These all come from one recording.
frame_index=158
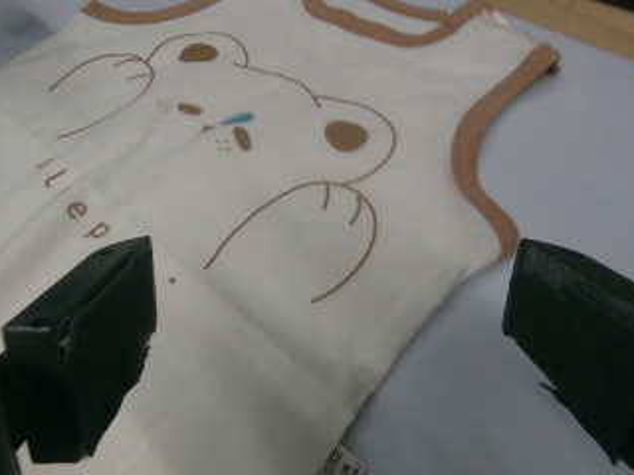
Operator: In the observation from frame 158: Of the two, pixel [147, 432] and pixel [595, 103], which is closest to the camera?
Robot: pixel [147, 432]
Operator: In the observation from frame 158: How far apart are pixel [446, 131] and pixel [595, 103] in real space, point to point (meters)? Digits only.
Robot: 0.08
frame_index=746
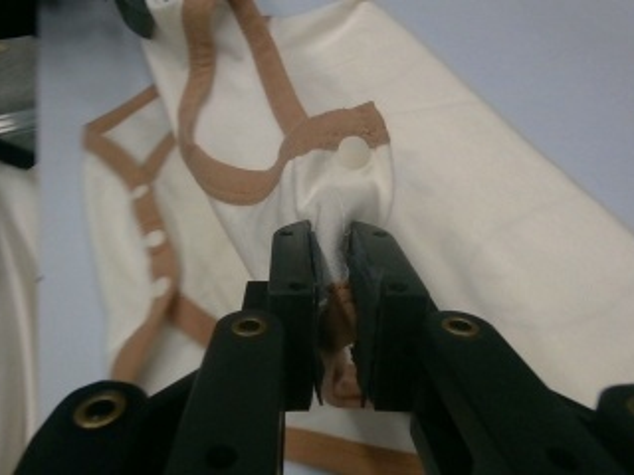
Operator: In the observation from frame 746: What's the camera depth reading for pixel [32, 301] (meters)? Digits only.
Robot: 0.20
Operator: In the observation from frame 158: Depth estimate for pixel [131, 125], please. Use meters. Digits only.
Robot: 0.21
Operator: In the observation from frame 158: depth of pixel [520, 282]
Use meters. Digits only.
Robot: 0.09
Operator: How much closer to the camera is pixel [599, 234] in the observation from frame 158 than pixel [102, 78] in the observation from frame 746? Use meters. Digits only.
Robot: 0.09
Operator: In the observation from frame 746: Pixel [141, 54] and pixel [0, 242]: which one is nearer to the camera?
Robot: pixel [0, 242]
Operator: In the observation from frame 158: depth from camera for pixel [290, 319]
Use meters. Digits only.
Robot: 0.15
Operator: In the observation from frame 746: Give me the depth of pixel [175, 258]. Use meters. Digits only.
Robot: 0.18
